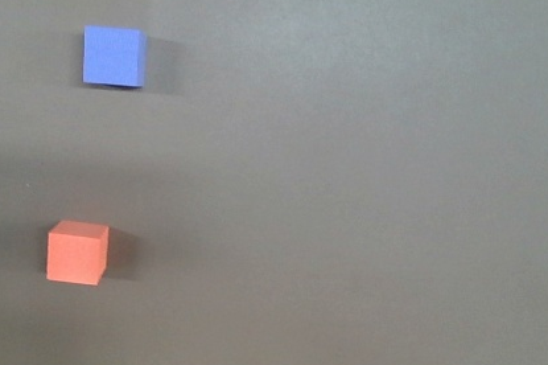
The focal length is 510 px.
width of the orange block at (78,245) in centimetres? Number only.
6.9

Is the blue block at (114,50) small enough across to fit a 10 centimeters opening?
yes

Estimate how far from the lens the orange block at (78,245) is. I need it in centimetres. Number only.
61.5

